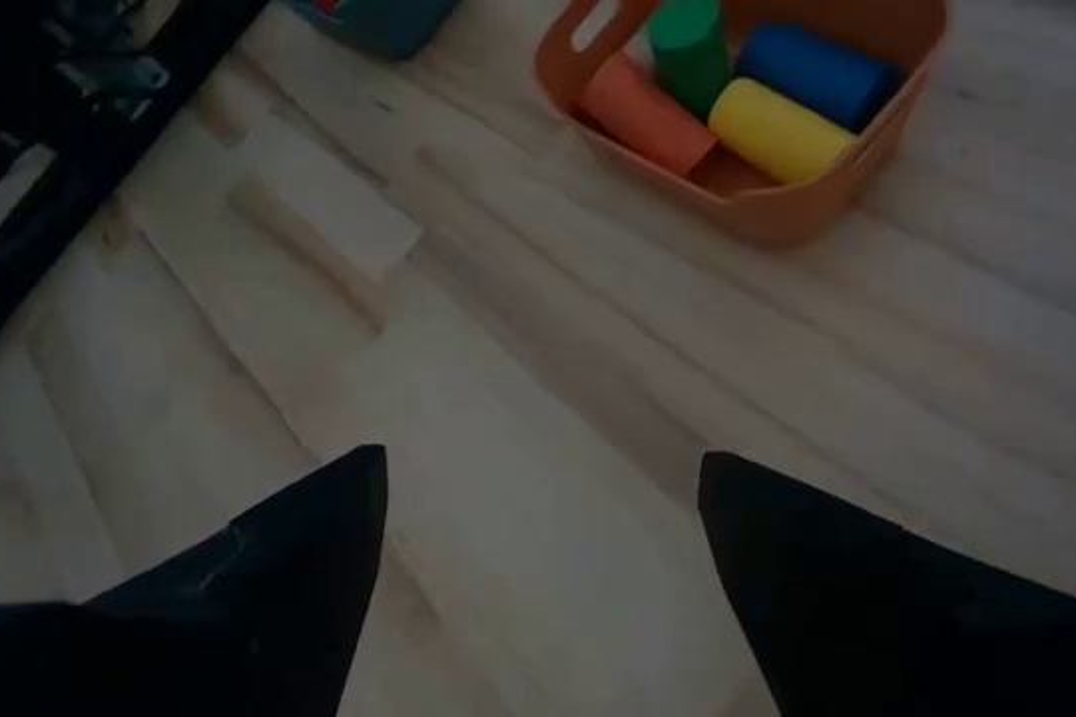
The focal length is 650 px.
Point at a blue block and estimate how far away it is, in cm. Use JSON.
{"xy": [823, 72], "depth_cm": 27.0}
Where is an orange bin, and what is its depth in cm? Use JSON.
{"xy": [774, 216], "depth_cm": 25.4}
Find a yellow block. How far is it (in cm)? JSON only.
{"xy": [784, 138], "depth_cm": 27.0}
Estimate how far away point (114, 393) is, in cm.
45.3
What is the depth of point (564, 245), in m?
0.33
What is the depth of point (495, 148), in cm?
37.7
